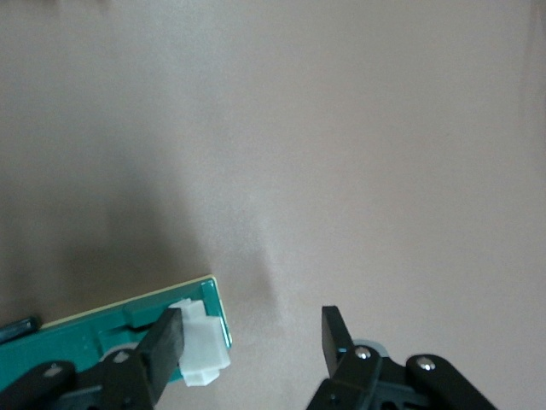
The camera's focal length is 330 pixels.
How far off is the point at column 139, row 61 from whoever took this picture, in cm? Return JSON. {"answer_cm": 22.1}
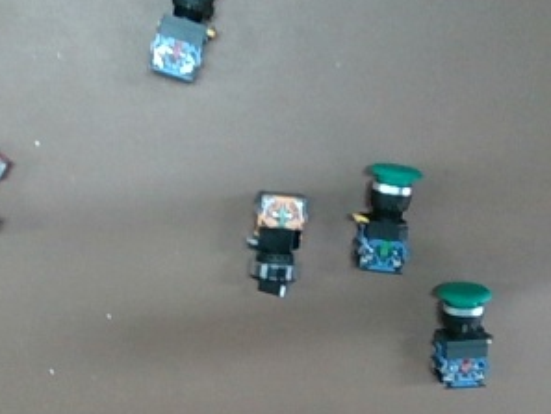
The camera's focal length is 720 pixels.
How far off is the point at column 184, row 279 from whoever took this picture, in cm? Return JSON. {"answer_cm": 56.2}
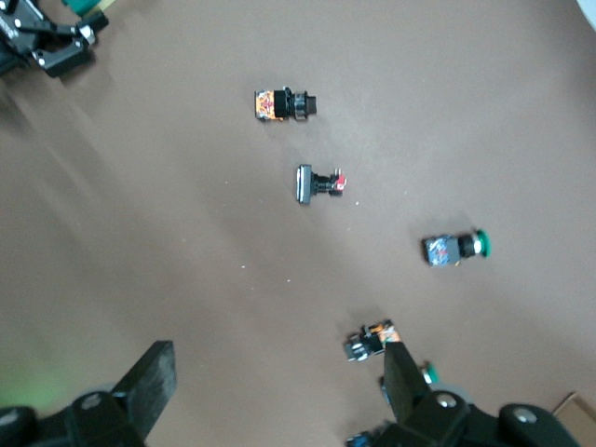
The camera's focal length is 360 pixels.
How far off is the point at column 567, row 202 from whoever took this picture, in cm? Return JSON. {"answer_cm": 47.2}
